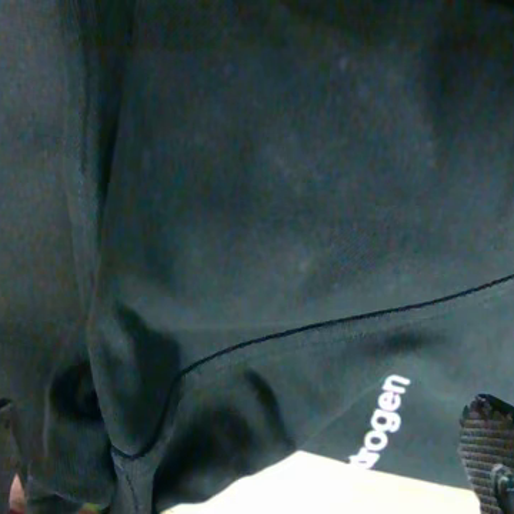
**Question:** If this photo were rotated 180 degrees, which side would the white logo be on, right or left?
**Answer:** left

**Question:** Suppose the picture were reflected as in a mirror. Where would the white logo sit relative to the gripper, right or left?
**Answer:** left

